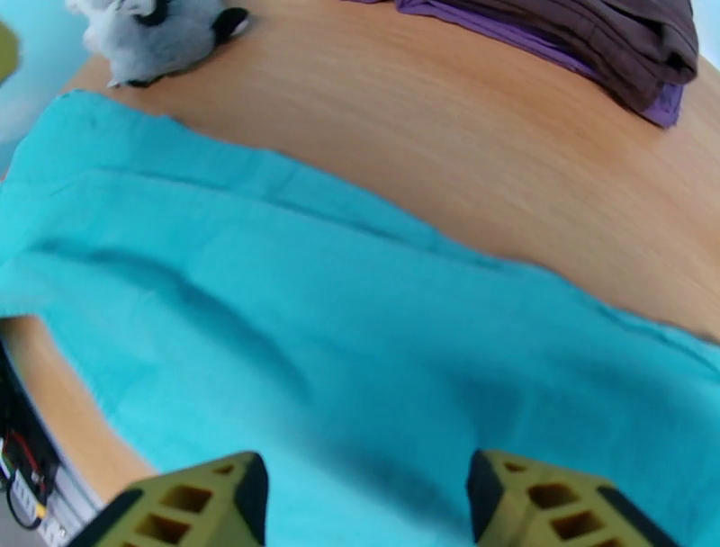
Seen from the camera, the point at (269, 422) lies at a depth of 17.9 centimetres.
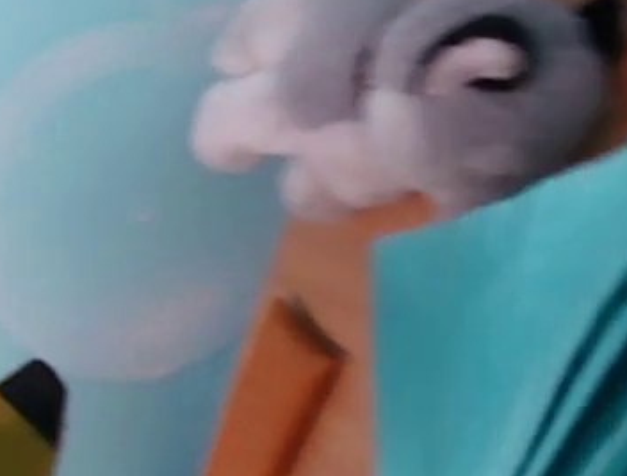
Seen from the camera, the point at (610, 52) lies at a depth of 33.3 centimetres.
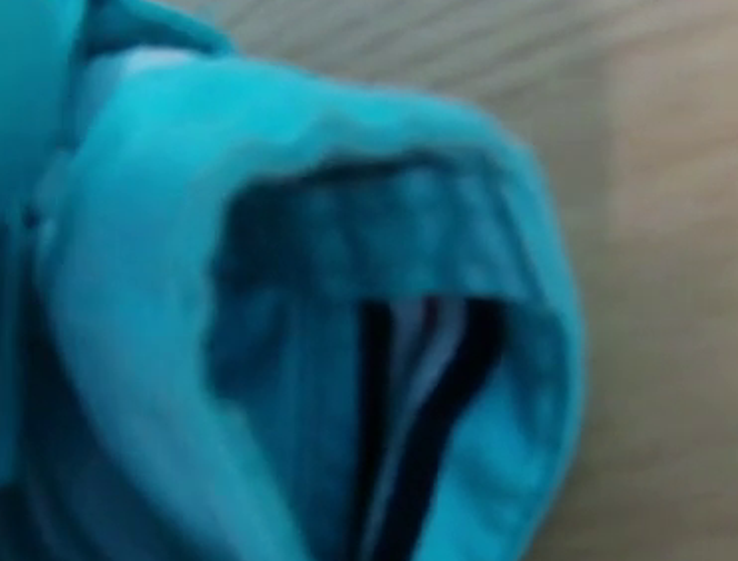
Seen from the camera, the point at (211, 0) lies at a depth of 11.4 centimetres.
